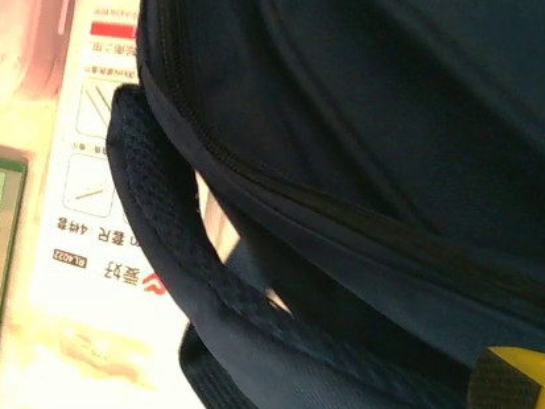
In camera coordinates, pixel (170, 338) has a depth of 21.1 centimeters.
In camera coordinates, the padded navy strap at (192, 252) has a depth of 13.5 centimeters.
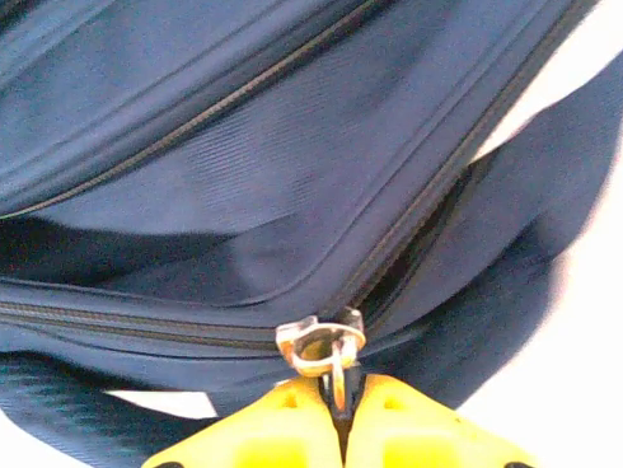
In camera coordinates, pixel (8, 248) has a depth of 12.4 centimeters.
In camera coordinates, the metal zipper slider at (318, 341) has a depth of 9.8 centimeters.
